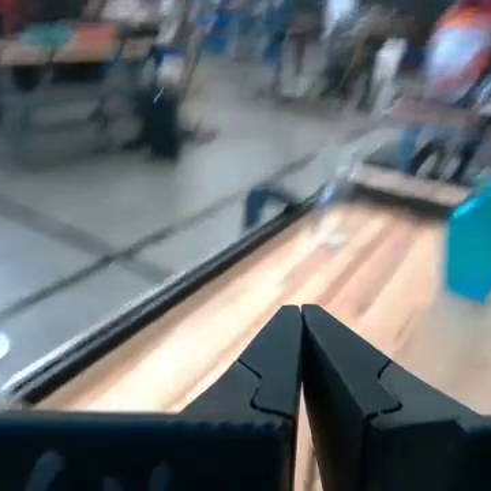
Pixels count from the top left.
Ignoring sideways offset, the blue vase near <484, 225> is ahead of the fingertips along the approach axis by 0.318 metres.
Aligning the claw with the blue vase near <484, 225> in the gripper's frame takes 0.204 metres to the right and 0.070 metres down.
